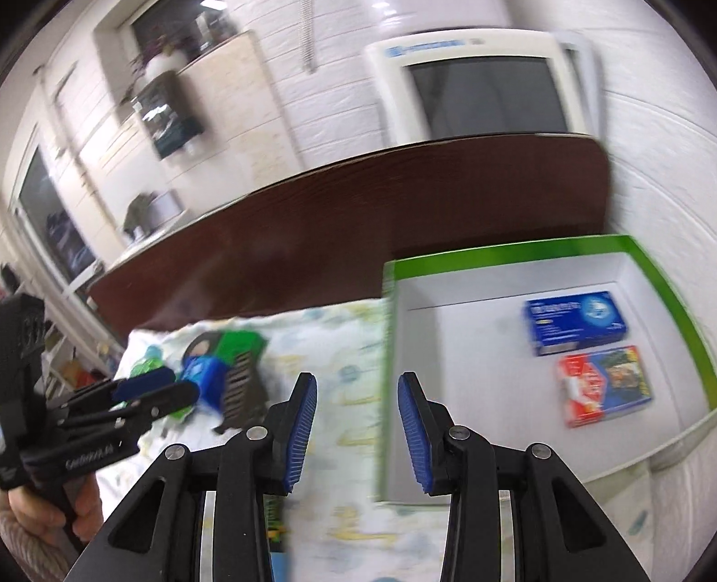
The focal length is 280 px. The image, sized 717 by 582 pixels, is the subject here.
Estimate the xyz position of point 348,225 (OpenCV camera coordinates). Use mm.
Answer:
(-9, -60, 252)

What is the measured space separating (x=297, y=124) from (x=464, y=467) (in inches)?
31.22

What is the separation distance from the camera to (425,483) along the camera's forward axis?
65 millimetres

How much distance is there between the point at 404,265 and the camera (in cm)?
26.0

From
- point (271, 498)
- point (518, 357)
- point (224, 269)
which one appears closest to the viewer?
point (271, 498)

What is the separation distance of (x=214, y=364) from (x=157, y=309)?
213 mm

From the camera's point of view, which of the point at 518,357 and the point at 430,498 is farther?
the point at 518,357

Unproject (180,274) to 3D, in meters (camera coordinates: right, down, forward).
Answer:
(-0.232, -0.025, 0.314)

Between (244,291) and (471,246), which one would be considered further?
(244,291)

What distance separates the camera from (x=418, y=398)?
0.096 metres

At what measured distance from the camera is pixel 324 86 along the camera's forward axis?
577 mm

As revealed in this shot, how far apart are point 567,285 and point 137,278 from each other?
0.568m

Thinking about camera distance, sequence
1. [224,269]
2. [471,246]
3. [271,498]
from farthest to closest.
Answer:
[224,269]
[471,246]
[271,498]

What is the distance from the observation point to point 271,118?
0.632m

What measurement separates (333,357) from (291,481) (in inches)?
8.81

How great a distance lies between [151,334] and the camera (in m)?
0.390

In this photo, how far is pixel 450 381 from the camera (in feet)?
0.738

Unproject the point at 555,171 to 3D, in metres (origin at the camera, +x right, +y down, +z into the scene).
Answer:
(0.175, -0.110, 0.188)

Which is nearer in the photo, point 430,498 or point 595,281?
point 430,498

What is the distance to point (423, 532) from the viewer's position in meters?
0.137

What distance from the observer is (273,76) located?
1.805 ft

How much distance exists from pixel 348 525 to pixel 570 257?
314 millimetres

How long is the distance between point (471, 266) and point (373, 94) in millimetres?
590
